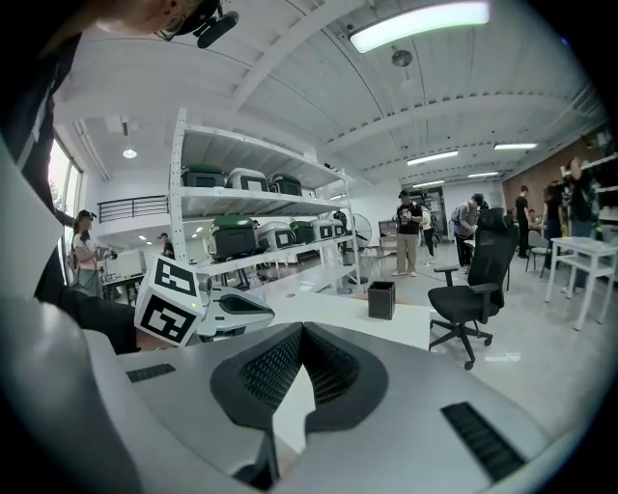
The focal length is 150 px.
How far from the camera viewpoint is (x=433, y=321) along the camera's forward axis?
1089mm

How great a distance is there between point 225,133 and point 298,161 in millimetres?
708

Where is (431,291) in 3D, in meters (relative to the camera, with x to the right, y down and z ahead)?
(1.124, 0.382, 1.064)

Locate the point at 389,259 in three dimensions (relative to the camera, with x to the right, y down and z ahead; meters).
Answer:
(2.427, 0.271, 3.966)

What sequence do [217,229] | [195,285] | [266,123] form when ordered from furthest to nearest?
1. [266,123]
2. [217,229]
3. [195,285]

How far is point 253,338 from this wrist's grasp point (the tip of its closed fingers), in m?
0.039

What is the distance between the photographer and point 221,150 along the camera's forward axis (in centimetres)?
83.0

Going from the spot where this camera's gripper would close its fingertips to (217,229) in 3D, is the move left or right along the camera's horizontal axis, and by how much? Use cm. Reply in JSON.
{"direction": "left", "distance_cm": 50.7}

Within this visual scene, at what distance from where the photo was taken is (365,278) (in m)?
2.700

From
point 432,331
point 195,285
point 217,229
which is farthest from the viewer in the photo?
point 432,331

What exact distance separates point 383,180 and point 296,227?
14.766ft

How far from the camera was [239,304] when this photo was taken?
0.768ft

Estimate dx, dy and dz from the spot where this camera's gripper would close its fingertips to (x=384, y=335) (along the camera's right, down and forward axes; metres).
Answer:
(0.251, 0.217, 0.283)

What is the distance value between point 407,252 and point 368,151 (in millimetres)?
2372

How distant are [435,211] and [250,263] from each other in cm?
629.1

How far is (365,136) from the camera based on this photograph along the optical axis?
6.647ft

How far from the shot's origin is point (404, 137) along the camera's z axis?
215.9 cm

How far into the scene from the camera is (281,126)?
5.328 ft

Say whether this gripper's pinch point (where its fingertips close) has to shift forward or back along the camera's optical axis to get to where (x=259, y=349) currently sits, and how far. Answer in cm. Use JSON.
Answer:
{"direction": "back", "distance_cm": 4.2}

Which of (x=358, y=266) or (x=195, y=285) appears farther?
(x=358, y=266)

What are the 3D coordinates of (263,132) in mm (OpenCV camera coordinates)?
(-573, -1522, 1546)

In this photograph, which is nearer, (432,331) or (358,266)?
(432,331)

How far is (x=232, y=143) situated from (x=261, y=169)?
48.8 centimetres

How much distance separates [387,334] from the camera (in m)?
0.390

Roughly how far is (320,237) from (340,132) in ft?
6.688

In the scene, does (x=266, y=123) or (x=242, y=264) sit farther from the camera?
(x=266, y=123)

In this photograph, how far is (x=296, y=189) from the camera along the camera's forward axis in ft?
4.112
